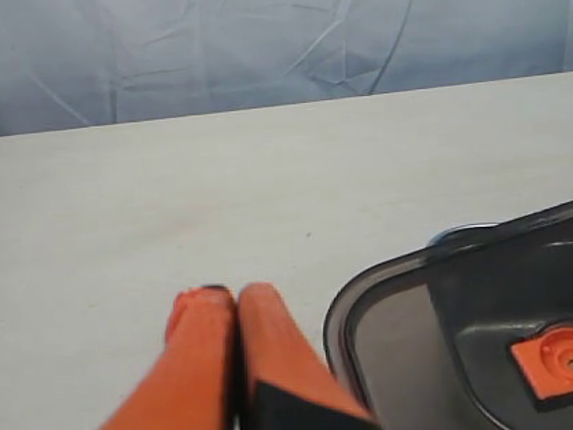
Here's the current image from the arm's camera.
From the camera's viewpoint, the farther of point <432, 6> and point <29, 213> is point <432, 6>.
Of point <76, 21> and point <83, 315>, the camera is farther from point <76, 21>.
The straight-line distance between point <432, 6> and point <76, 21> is 0.361 meters.
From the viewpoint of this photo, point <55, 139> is 0.652 meters away.
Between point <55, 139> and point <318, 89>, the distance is 0.280 meters.
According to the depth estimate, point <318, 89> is 0.725 meters from the camera.
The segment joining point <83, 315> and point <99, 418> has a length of 0.087 meters.
